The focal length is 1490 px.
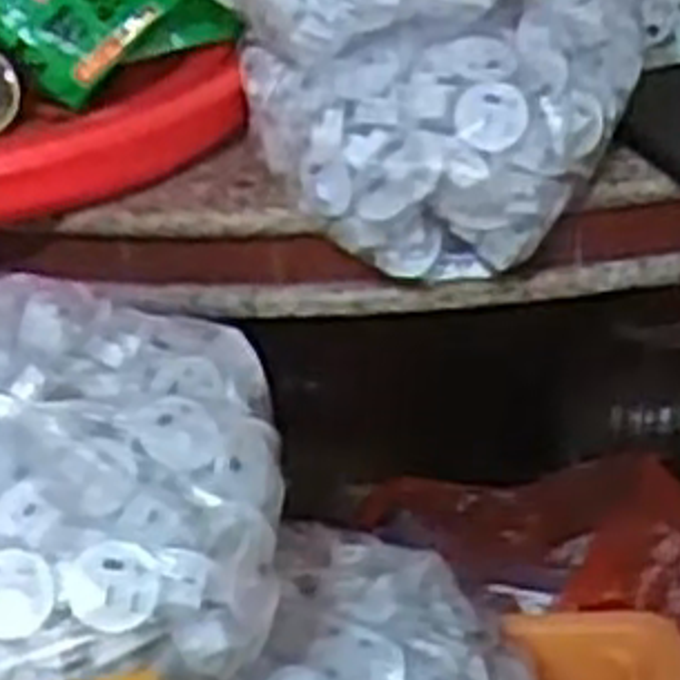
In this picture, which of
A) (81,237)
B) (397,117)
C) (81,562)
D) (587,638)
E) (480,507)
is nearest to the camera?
(81,562)

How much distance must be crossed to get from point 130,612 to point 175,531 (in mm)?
34

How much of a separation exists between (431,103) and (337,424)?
59.2 cm

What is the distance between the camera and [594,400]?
48.97 inches

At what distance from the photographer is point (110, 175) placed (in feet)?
2.462

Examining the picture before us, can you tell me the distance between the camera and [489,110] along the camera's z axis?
0.678 metres

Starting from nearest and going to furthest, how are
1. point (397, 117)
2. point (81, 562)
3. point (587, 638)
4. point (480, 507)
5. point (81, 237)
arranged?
point (81, 562) < point (397, 117) < point (81, 237) < point (587, 638) < point (480, 507)

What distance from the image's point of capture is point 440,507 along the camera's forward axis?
3.686ft

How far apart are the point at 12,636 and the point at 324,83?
0.310 m

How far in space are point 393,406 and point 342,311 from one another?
480 mm

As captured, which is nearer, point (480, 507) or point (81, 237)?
point (81, 237)

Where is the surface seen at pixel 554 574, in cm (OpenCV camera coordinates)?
(15.7, 17.2, 108.4)

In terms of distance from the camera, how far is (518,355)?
118.1 cm

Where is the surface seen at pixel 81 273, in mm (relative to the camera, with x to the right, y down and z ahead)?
(-138, -35, 795)

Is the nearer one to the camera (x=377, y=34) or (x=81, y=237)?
(x=377, y=34)

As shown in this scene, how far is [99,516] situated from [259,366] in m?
0.116

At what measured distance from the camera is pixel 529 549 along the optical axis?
1.082 m

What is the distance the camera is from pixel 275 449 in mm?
615

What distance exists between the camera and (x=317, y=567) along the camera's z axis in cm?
73.7

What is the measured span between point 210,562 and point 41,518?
0.065m

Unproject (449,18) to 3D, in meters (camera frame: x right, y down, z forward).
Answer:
(0.051, -0.149, 0.700)

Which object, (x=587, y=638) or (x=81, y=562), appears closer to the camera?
(x=81, y=562)

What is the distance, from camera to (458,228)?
0.705 metres
